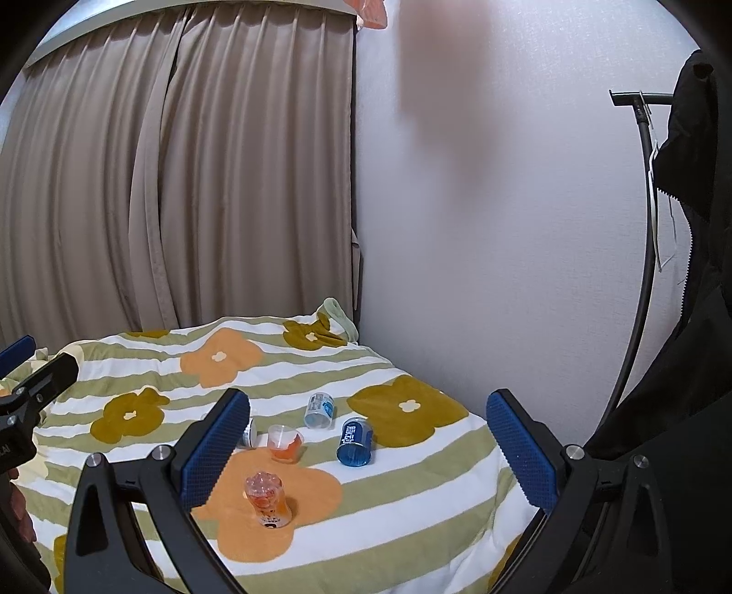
Q1. From the blue cup at pixel (x=355, y=442), how far is the orange cup at pixel (x=268, y=501)?
a) 19.4 cm b) 12.5 cm c) 47.0 cm d) 30.2 cm
A1. a)

Q2. Pick the farther one: the orange cup at pixel (x=268, y=501) or the blue cup at pixel (x=355, y=442).
a) the orange cup b) the blue cup
A2. b)

Q3. How far is the point at (x=273, y=132) from where the picture was taken?
a) 119.8 cm b) 71.4 cm
A3. a)

Q4. Depth of the point at (x=513, y=142) from the viewer?
a) 63.1 cm b) 30.4 cm c) 43.8 cm
A4. a)

Q5. How much extra distance from the camera does the point at (x=209, y=124) have compared with the point at (x=411, y=465)?
a) 121.4 cm b) 249.0 cm c) 59.2 cm
A5. c)

Q6. depth from camera for the point at (x=260, y=271)
a) 81.4 cm b) 235.6 cm c) 400.7 cm d) 138.5 cm
A6. d)

Q7. How much distance lies between the point at (x=260, y=271) and the point at (x=164, y=120), point to point?
a) 160.4 cm b) 98.5 cm
A7. b)

